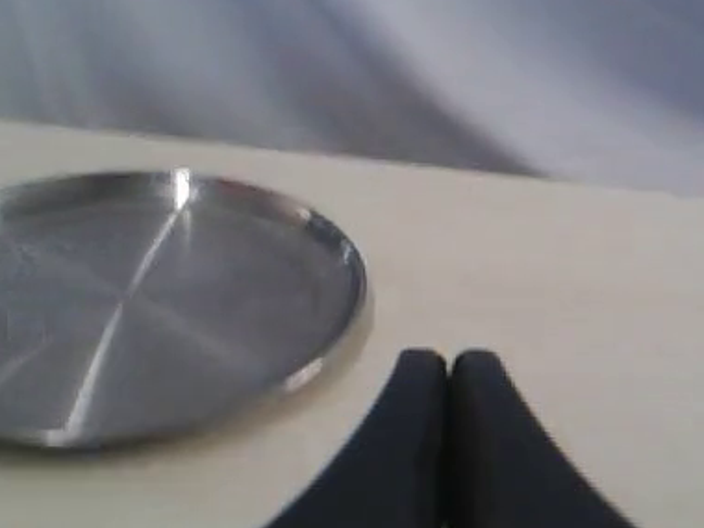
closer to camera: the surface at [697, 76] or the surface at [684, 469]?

surface at [684, 469]

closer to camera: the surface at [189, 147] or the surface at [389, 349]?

surface at [389, 349]

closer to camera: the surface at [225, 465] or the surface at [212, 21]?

surface at [225, 465]

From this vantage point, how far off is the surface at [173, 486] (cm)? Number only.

40.8

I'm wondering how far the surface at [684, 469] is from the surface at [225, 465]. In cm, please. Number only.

21.2

